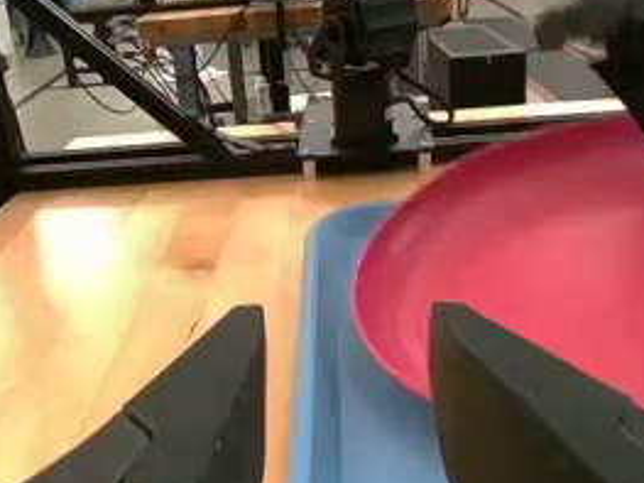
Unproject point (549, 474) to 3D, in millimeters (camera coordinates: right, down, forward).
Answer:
(21, 21, 74)

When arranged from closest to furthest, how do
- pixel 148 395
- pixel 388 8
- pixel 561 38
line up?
pixel 148 395 → pixel 561 38 → pixel 388 8

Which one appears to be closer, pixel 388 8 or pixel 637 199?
pixel 637 199

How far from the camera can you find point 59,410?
16.20 inches

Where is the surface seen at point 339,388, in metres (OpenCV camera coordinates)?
(0.008, 0.075, 0.415)

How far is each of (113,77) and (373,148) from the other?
0.839 feet

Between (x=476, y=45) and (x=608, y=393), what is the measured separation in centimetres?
247.7

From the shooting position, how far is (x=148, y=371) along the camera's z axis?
441mm

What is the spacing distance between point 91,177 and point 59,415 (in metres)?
0.379

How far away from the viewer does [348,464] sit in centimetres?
36.2

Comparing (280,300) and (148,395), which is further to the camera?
(280,300)

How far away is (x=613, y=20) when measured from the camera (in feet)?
1.408

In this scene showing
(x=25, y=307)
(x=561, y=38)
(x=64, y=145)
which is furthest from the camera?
(x=64, y=145)

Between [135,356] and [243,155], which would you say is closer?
[135,356]

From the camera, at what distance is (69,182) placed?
0.750 m

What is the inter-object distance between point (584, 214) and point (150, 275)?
0.288 m

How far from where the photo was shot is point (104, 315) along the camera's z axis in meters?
0.504

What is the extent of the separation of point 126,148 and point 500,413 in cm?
74.3

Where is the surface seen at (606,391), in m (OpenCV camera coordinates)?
(0.028, 0.015, 0.081)

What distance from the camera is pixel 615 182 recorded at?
1.604 feet

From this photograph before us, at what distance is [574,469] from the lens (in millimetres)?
69

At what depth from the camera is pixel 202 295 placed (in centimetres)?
52.0

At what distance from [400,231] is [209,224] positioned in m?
0.205
